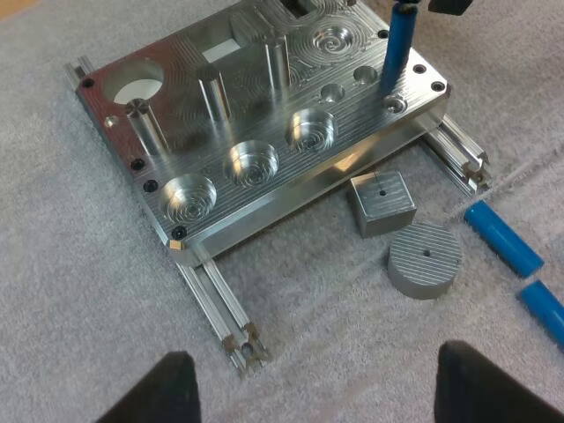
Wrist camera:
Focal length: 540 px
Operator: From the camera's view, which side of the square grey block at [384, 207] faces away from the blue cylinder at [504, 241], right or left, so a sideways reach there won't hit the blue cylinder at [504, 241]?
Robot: Left
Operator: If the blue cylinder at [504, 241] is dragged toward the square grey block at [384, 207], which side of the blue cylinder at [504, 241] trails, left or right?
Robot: Right
